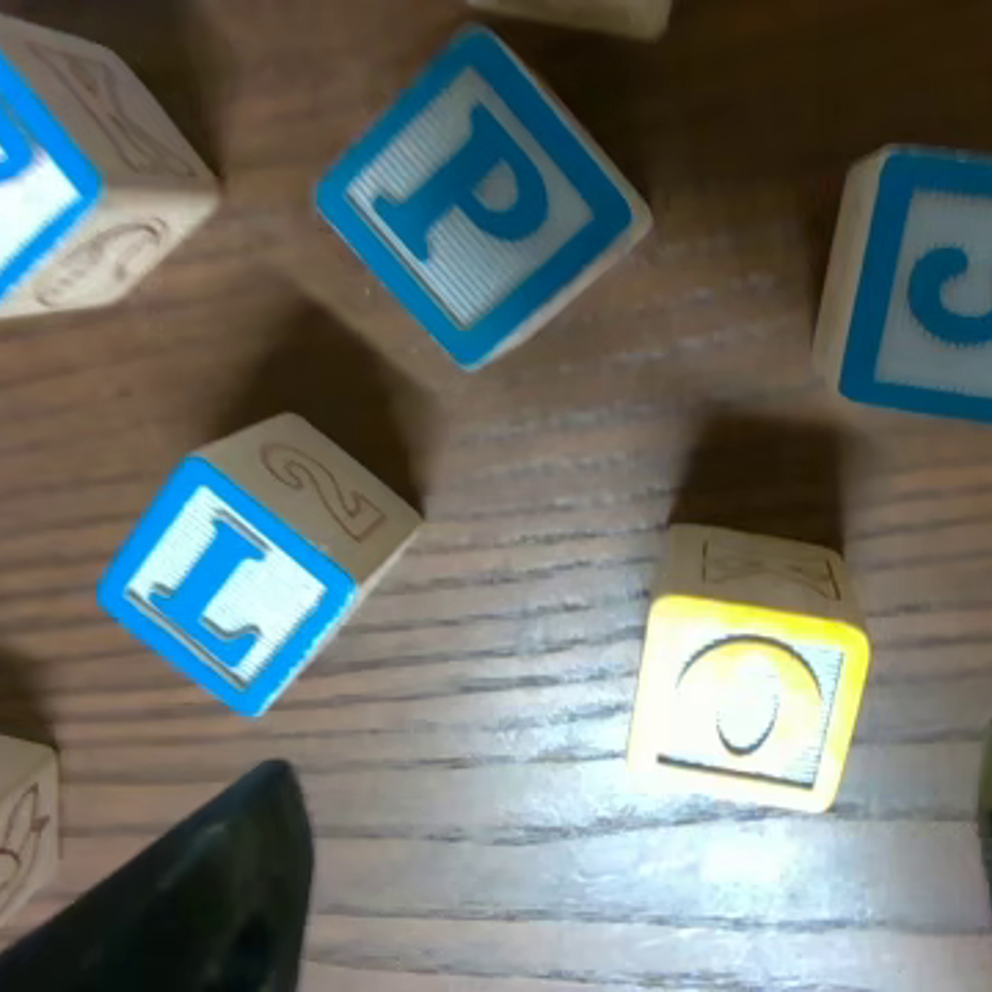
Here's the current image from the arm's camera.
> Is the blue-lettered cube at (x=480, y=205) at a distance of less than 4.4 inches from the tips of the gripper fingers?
Yes
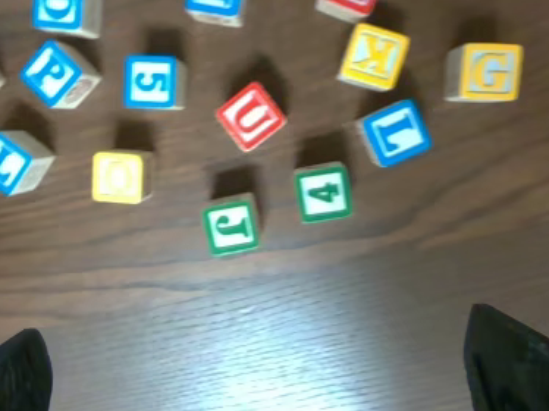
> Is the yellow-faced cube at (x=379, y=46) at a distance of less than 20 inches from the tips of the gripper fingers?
Yes
